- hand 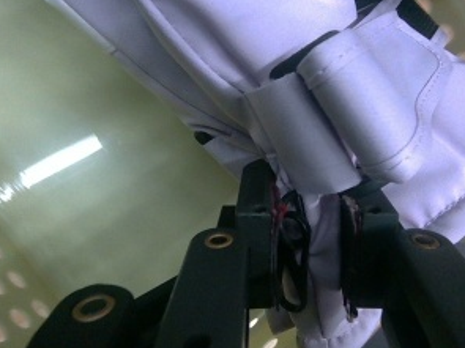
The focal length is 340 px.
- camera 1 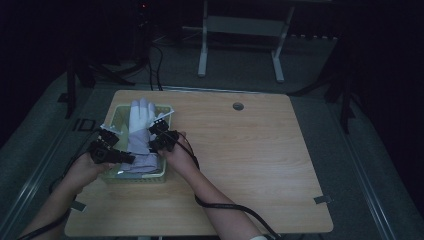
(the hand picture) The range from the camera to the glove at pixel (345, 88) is 0.067 meters.
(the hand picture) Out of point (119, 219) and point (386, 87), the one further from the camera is point (119, 219).
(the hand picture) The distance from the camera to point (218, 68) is 0.083 meters.
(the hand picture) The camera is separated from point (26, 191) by 0.161 meters.
